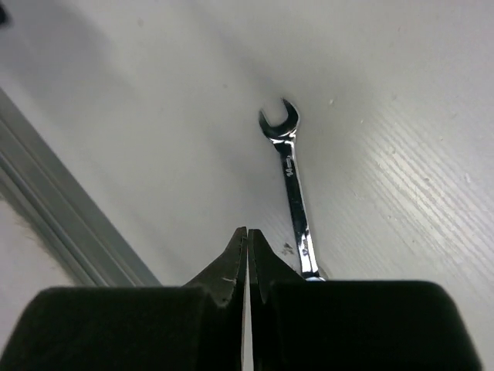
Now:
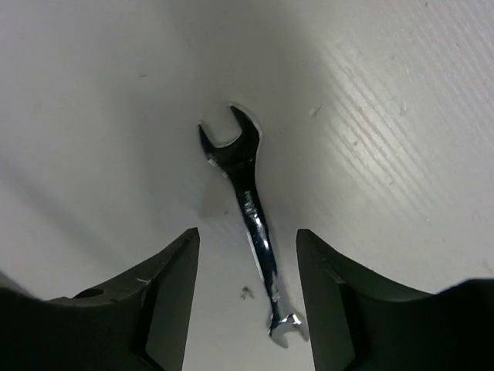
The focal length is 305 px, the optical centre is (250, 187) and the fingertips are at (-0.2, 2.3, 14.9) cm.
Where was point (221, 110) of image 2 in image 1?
[276, 99]
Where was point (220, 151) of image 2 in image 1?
[272, 130]
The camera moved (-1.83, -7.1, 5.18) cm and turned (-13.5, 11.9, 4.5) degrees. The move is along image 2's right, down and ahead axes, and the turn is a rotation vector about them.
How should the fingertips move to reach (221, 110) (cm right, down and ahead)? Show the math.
Match in image 1: (276, 99)
Lens distortion: small
Without the rotation = (276, 99) rotated by (13.5, -11.9, -4.5) degrees = (201, 13)
Shift in y = 13 - 110 = -97 px
Pixels from centre = 13 - 187 = -174 px
Depth = (focal length * move down - pixels from centre * move ahead) / shift = (305 * (-7.1) - (-174) * 5.18) / (-97) = (-2165.5 - (-901.32)) / (-97) = -1264.18 / (-97) = 13.0 cm
Right of the camera = (x - centre x) * depth / focal length = (221 - 250) * 13.0 / 305 = -1.2 cm
Down from the camera = (y - centre y) * depth / focal length = (110 - 187) * 13.0 / 305 = -3.3 cm
Offset = (right, down, depth) - fingertips = (-1.2, -3.3, 13.0) - (-0.2, 2.3, 14.9) = (-1.0, -5.6, -1.9) cm
If I closed now, would that point be between the fingertips? no
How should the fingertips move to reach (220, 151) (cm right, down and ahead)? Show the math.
Match in image 1: (272, 130)
Lens distortion: small
Without the rotation = (272, 130) rotated by (13.5, -11.9, -4.5) degrees = (199, 50)
Shift in y = 50 - 151 = -101 px
Pixels from centre = 50 - 187 = -137 px
Depth = (focal length * move down - pixels from centre * move ahead) / shift = (305 * (-7.1) - (-137) * 5.18) / (-101) = (-2165.5 - (-709.66)) / (-101) = -1455.84 / (-101) = 14.4 cm
Right of the camera = (x - centre x) * depth / focal length = (220 - 250) * 14.4 / 305 = -1.4 cm
Down from the camera = (y - centre y) * depth / focal length = (151 - 187) * 14.4 / 305 = -1.7 cm
Offset = (right, down, depth) - fingertips = (-1.4, -1.7, 14.4) - (-0.2, 2.3, 14.9) = (-1.2, -4.0, -0.5) cm
If I closed now, would that point be between the fingertips? no
